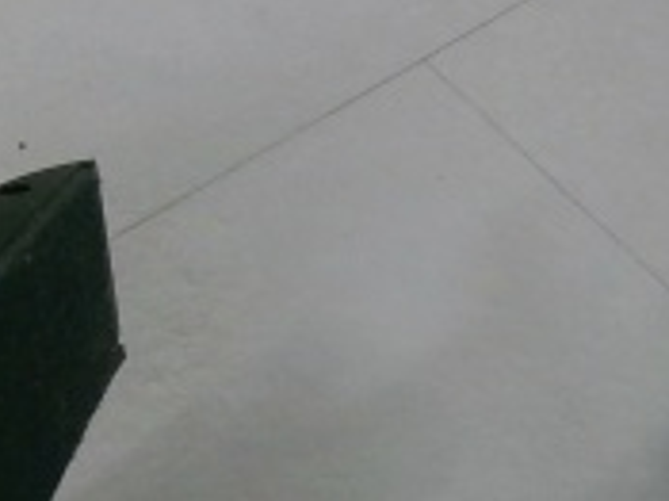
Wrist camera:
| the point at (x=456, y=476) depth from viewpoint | 12.6 centimetres |
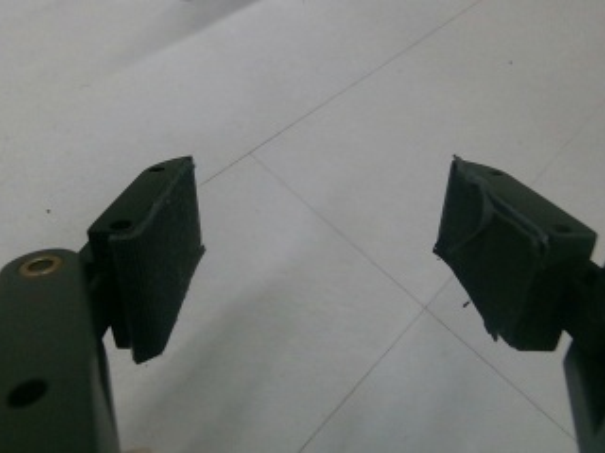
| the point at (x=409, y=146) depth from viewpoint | 18.3 centimetres |
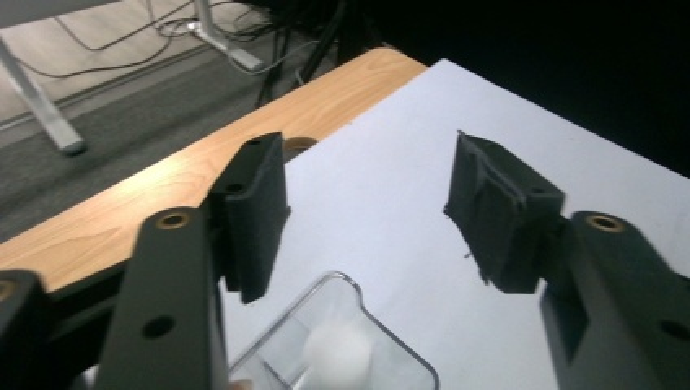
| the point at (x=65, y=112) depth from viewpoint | 122.1 centimetres |
